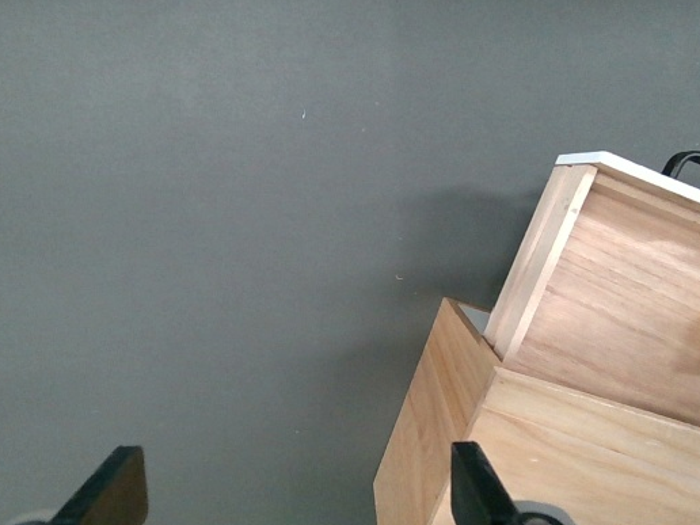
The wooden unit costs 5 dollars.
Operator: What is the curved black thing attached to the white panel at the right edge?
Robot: It is a handle on the front of the drawer.
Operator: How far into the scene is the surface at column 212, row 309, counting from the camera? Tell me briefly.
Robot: 0.603m.
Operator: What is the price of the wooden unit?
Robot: 5 dollars.
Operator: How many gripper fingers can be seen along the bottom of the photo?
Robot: Two fingers.
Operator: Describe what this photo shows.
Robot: A wooden box with an open drawer sits at the right side of a plain grey surface. The drawer has a white front with a black handle, partly cut off by the edge of the photo. Two dark gripper fingers show along the bottom edge.
